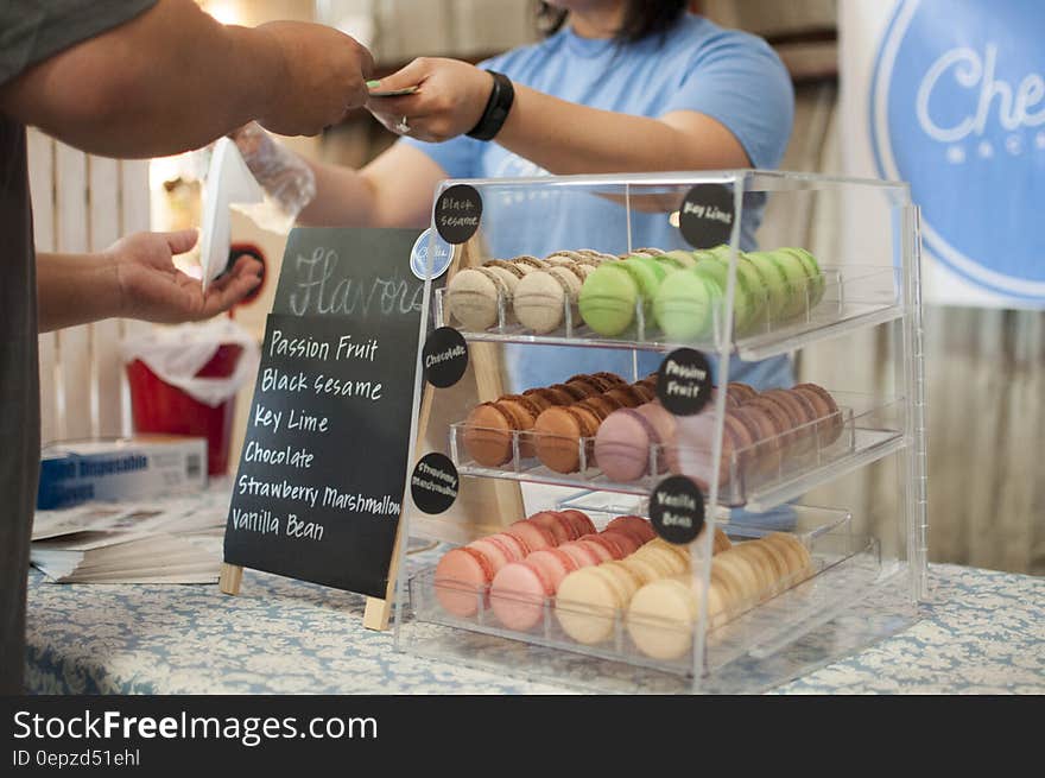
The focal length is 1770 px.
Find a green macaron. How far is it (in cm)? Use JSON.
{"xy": [609, 299], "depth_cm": 116.3}
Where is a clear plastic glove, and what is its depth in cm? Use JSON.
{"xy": [274, 178], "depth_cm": 174.4}
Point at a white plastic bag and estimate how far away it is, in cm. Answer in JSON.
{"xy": [194, 355], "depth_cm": 191.9}
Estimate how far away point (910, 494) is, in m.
1.327
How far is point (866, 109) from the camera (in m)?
2.178
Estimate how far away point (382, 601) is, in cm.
128.8
